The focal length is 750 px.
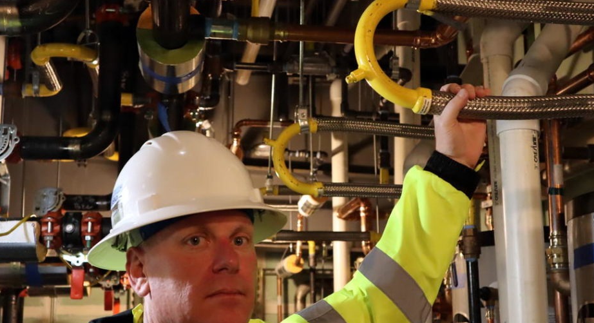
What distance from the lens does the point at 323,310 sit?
132 centimetres

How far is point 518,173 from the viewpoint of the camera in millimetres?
1732

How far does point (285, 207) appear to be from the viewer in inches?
204

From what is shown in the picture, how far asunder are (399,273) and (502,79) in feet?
3.78

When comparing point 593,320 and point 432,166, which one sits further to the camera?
point 593,320

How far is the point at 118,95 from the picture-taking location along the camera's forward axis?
3.23 m

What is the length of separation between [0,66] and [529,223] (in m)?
2.56

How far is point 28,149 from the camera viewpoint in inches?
124

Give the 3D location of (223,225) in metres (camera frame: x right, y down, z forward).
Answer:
(-0.11, 0.10, 1.14)

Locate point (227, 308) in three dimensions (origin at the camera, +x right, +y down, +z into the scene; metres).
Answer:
(-0.10, 0.20, 1.04)

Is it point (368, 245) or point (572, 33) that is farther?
point (368, 245)

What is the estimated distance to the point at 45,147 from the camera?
318 cm

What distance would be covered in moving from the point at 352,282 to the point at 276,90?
12.2ft

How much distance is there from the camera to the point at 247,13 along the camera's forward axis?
14.3 feet

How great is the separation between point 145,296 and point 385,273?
405 millimetres

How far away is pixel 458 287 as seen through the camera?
3267 millimetres

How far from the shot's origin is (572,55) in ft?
10.5

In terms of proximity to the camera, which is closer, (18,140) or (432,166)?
(432,166)

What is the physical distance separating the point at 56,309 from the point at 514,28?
221 inches

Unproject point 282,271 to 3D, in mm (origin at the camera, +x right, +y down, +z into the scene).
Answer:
(-120, 910, 6185)

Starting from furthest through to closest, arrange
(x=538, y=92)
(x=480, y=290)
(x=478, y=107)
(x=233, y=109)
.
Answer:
(x=233, y=109)
(x=480, y=290)
(x=538, y=92)
(x=478, y=107)

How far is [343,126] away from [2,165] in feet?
4.37

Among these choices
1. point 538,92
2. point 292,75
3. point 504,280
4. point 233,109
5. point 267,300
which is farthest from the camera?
point 267,300
